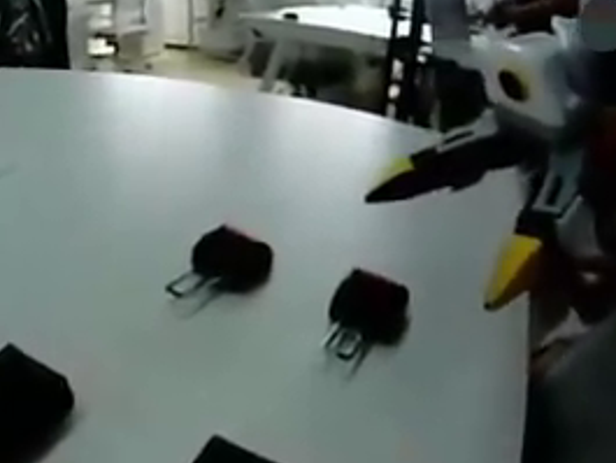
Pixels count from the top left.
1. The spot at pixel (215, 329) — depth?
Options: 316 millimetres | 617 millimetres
316 millimetres
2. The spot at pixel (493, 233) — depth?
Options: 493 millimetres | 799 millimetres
493 millimetres
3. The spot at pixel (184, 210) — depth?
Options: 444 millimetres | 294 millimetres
444 millimetres
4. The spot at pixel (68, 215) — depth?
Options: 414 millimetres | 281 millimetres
414 millimetres
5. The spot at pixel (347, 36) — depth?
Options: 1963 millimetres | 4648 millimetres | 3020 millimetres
1963 millimetres
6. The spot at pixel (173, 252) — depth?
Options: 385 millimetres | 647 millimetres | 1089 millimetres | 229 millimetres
385 millimetres
